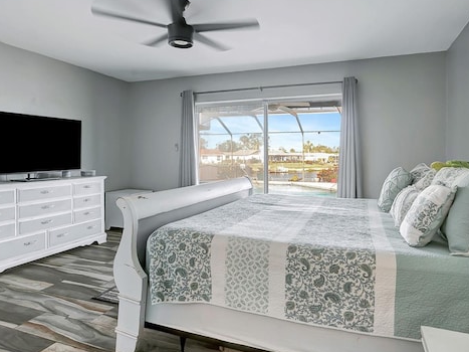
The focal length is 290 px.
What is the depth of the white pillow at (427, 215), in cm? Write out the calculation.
Edge pixels: (444, 185), (408, 245)
Real span ≈ 36.0 cm
Apparent span = √((444 − 408)² + (245 − 185)²) = 70 px
Distance = focal length × real span ÷ apparent span = 290 × 36.0 ÷ 70 = 149.1 cm
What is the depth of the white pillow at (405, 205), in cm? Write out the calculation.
Edge pixels: (414, 185), (393, 221)
Real span ≈ 28.3 cm
Apparent span = √((414 − 393)² + (221 − 185)²) = 42 px
Distance = focal length × real span ÷ apparent span = 290 × 28.3 ÷ 42 = 195.4 cm
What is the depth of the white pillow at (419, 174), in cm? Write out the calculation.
Edge pixels: (411, 183), (431, 167)
Real span ≈ 23.9 cm
Apparent span = √((431 − 411)² + (183 − 167)²) = 26 px
Distance = focal length × real span ÷ apparent span = 290 × 23.9 ÷ 26 = 266.6 cm
